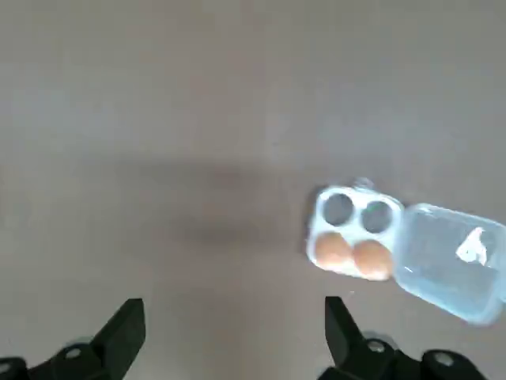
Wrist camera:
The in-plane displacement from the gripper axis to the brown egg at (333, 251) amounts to 10 centimeters to the right and 4 centimeters down.
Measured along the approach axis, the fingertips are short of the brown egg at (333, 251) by 20 centimeters.
